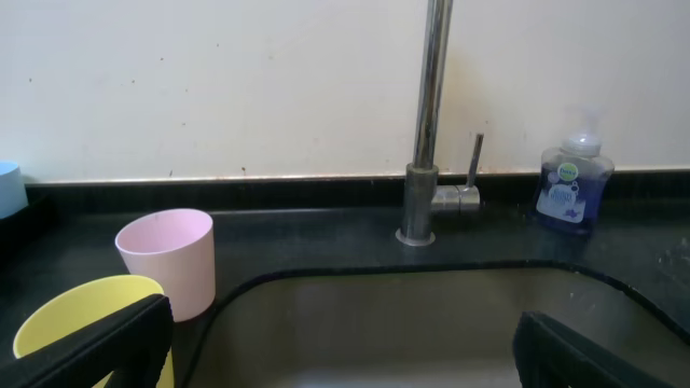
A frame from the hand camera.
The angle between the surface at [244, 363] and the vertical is 16°.
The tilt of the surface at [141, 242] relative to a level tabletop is 70°.
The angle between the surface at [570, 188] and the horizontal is 86°.
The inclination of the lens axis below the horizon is 26°.
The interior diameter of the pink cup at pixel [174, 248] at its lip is 6.8 cm.
